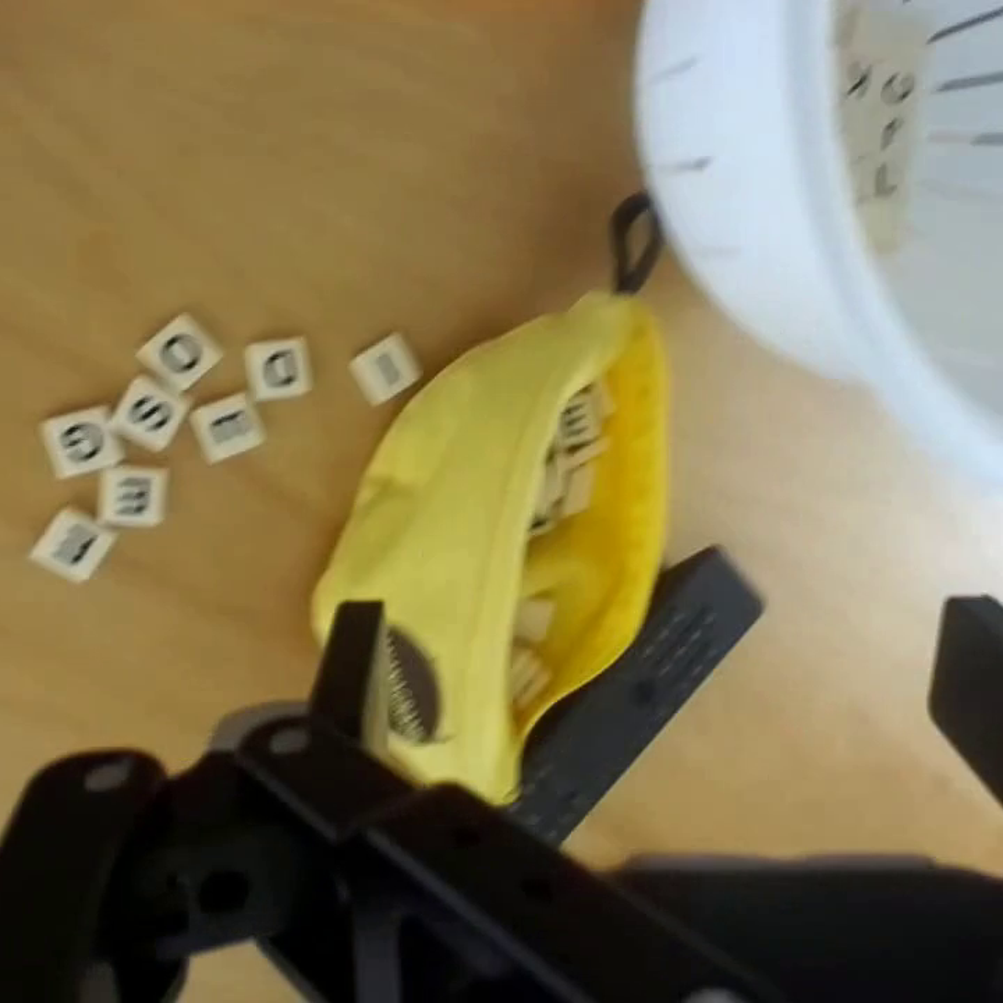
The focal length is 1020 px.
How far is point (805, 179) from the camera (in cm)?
23.8
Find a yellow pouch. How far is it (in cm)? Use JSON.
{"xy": [440, 528], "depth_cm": 34.4}
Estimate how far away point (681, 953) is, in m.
0.075
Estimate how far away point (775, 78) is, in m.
0.254
